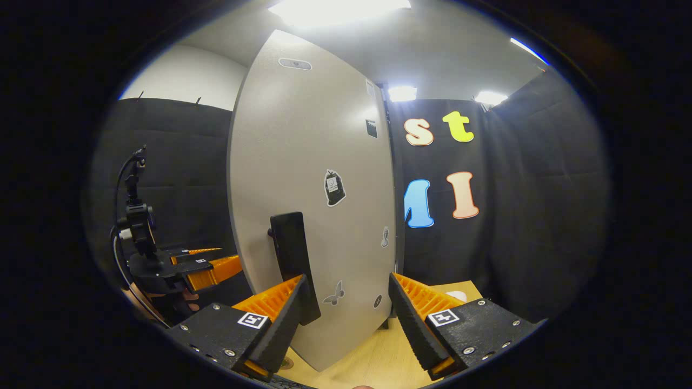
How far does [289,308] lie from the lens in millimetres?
92

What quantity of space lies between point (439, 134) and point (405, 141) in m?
0.227

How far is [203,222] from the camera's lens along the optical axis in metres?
0.649

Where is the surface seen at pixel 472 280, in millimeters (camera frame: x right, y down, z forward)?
(756, 560, 728)

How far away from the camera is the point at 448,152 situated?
0.855 meters

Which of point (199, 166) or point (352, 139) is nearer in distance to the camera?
point (352, 139)

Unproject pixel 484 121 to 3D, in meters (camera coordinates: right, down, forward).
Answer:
(0.926, -0.589, 0.784)

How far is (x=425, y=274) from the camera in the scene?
2.630 ft

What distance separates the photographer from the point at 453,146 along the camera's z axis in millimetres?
850

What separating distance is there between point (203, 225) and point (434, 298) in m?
0.967

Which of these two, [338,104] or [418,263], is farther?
[418,263]

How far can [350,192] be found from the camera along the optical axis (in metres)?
0.264

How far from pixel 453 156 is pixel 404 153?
0.297 metres

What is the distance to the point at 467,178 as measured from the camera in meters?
0.803

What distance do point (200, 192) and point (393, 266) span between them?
94.8cm

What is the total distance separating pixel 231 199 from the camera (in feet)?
0.395

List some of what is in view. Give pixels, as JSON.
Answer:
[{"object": "dark handle", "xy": [292, 265]}]

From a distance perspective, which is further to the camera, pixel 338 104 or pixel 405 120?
pixel 405 120
